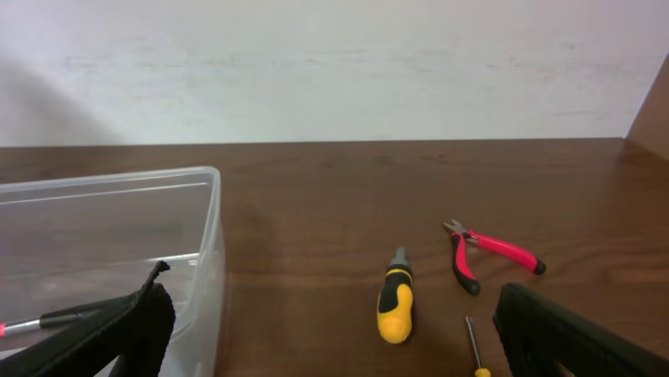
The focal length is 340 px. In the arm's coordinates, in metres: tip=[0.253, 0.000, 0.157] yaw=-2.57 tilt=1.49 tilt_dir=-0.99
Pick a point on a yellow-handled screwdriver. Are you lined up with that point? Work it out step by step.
Yellow-handled screwdriver: at (395, 296)
Where the gripper would land if lowered straight down: below the image
Error right in the image ≈ 0.046 m
Error up in the image ≈ 0.131 m
Image right, in the arm's axes = (cos(yaw), sin(yaw)) = (cos(-2.57), sin(-2.57)) = (-0.841, -0.541)
Image up, in the arm's axes = (-sin(yaw), cos(yaw)) = (0.541, -0.841)
Move = error right * image right + error up * image up = 0.046 * (-0.841, -0.541) + 0.131 * (0.541, -0.841) = (0.032, -0.135) m
Target = tip + move = (0.253, 0.000) + (0.032, -0.135) = (0.285, -0.135) m
Distance to move = sqrt(0.032^2 + (-0.135)^2) = 0.139 m
Lined up (within 0.02 m)? 0.139 >= 0.02, so no
